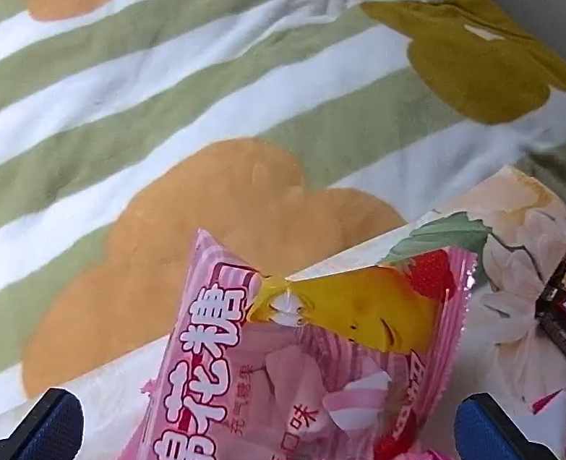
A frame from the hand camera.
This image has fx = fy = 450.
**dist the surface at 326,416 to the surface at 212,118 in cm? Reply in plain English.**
Around 33.4cm, point to point.

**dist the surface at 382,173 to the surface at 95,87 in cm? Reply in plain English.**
Around 28.4cm, point to point.

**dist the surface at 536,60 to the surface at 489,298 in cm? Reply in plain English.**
Around 39.5cm, point to point.

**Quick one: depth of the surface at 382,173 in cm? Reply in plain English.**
It's roughly 34.7cm from the lens.

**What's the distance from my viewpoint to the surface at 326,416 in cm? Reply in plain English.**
The depth is 10.4cm.

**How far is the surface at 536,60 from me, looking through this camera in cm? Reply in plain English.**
Looks like 43.3cm.

